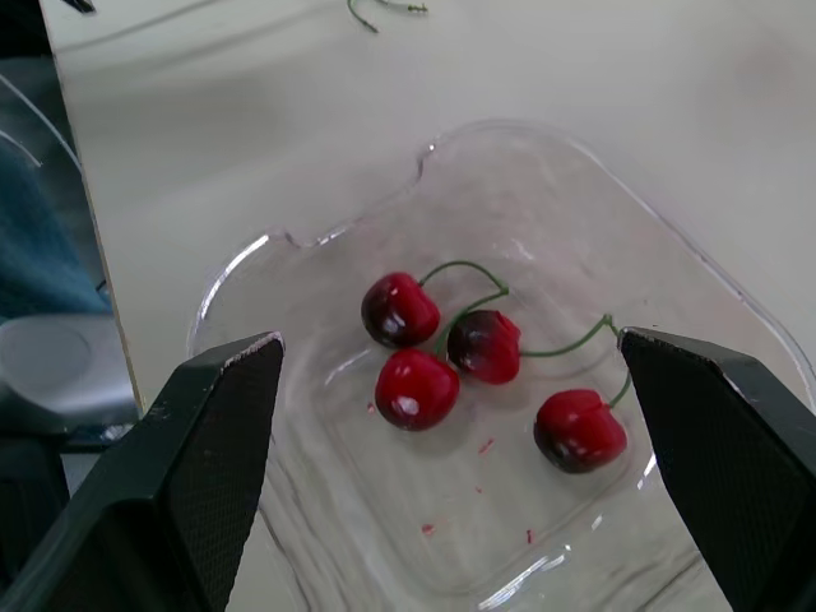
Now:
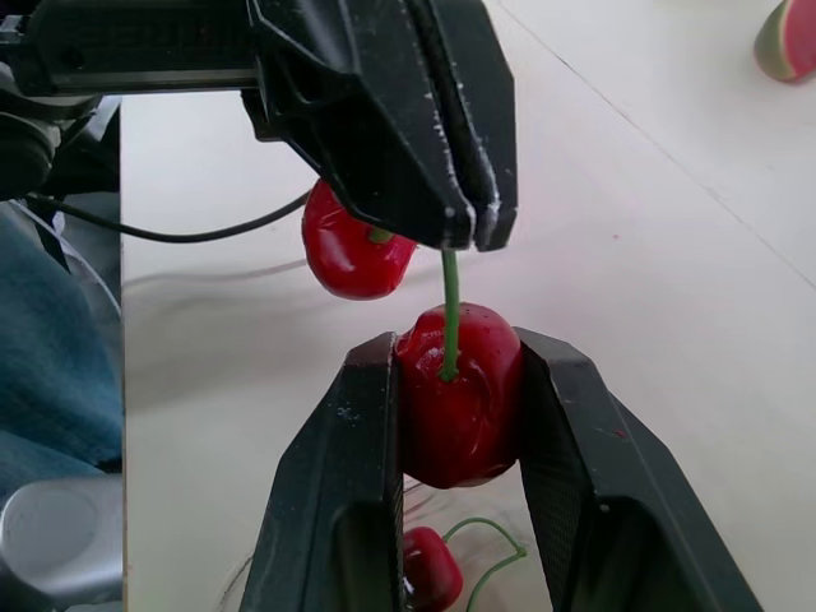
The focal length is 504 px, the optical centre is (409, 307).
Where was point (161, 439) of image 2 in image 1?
[136, 229]
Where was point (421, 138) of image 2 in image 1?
moved
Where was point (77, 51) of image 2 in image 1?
moved
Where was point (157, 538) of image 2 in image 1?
[149, 311]
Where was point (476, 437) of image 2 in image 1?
moved
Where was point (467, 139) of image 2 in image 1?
moved
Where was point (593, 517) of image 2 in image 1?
on the gripper
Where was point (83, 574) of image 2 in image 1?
[86, 395]
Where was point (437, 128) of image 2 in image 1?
moved
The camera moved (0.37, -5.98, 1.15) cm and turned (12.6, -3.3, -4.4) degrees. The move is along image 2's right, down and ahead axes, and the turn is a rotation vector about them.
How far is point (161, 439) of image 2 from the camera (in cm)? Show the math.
In image 1: (136, 229)
Lens distortion: small
Without the rotation = (136, 229) rotated by (-12.6, 3.3, 4.4) degrees = (178, 322)
Parallax in y = 322 - 439 = -117 px
Pixels from centre = 322 - 307 = 15 px
Depth = (focal length * move down - pixels from centre * move ahead) / parallax = (504 * (-5.98) - 15 * 1.15) / (-117) = (-3013.92 - 17.25) / (-117) = -3031.17 / (-117) = 25.9 cm
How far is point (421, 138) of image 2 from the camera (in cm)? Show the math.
In image 1: it moved, so can't triangulate
Depth by eye ≈ 5.6 cm
